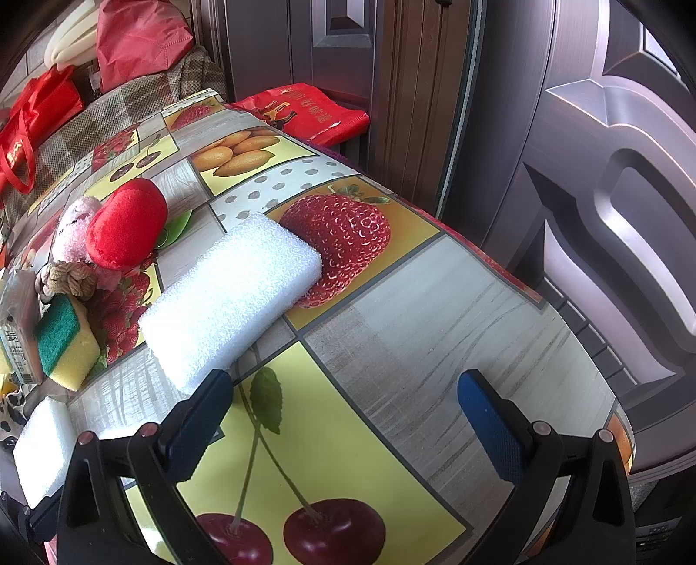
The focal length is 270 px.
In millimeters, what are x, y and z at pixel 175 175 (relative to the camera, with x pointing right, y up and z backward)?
(-169, 119, -208)

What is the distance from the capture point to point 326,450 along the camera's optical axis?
3.73 inches

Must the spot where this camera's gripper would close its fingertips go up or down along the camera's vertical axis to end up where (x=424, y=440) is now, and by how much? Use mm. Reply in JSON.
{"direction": "down", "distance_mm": 23}

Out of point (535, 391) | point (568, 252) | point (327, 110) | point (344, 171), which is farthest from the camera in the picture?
point (327, 110)

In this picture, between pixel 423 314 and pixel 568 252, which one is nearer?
pixel 423 314

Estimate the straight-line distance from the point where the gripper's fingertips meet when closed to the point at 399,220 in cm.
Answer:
9.3

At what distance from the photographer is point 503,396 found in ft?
0.328

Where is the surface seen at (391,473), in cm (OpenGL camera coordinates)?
(1.8, -7.1, -8.9)

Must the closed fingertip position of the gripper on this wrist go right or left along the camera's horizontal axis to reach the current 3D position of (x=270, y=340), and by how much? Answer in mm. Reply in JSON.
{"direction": "left", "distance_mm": 36}

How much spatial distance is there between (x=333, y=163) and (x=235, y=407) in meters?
0.188

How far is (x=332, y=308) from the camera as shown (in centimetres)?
12.8

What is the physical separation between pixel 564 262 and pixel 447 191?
0.219m

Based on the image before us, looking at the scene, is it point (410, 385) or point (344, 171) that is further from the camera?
point (344, 171)

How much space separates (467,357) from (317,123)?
0.553 meters

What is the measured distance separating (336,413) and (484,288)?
0.320ft

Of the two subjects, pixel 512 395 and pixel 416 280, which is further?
pixel 416 280

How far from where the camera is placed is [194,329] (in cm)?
10.4

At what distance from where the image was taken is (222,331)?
0.103 m

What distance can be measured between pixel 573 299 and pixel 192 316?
0.480m

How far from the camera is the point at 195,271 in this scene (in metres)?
0.118

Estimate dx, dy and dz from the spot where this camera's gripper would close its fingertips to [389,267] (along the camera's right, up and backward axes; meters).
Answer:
(0.022, 0.051, -0.010)

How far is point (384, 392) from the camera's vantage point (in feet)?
0.351

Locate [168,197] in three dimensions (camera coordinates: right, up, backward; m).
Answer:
(-0.154, 0.086, -0.187)

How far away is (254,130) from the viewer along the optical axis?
251mm

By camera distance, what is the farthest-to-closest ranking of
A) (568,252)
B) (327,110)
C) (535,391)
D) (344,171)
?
(327,110), (568,252), (344,171), (535,391)

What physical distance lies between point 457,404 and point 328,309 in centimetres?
7.4

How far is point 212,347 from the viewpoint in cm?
10.0
